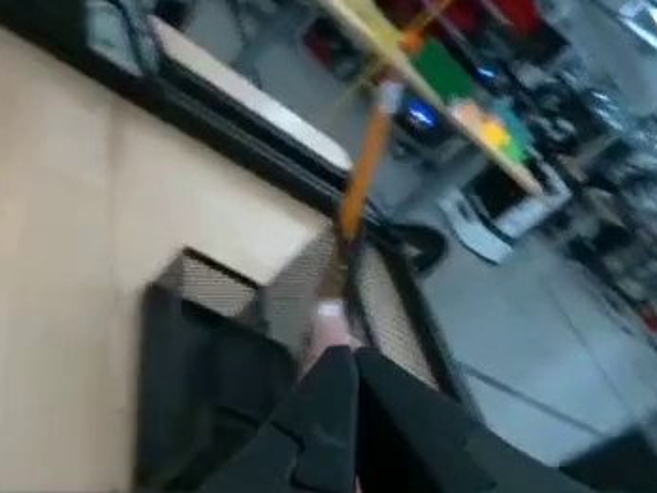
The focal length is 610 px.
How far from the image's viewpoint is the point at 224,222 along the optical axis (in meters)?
0.431

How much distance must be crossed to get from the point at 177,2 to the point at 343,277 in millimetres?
1933

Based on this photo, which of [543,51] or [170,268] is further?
[543,51]

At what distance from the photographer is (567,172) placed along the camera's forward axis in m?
4.659

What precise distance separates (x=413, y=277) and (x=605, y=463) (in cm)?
212.1

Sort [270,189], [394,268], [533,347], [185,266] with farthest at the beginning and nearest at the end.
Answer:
[533,347], [394,268], [270,189], [185,266]

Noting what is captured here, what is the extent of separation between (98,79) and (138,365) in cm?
23.5

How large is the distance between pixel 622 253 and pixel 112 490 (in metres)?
5.325

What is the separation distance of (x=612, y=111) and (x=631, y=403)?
2173mm

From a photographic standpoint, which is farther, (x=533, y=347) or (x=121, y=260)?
(x=533, y=347)

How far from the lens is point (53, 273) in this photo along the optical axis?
0.929 feet

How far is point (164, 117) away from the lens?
45.8 cm

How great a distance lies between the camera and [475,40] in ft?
13.690

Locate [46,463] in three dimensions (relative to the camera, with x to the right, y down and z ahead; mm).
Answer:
(-107, 82, 219)

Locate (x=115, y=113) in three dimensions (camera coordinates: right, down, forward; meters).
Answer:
(-0.149, -0.092, 0.418)

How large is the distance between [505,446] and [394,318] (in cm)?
47.1

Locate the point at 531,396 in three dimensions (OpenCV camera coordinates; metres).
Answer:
(1.113, 0.828, 3.398)

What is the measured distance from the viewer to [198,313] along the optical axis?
0.333 m

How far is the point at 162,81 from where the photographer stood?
0.453 m

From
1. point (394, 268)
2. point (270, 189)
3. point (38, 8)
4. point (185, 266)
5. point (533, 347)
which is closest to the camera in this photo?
point (185, 266)

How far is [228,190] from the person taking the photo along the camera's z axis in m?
0.467

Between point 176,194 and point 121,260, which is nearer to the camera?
point 121,260

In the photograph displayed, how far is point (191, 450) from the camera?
0.225 metres
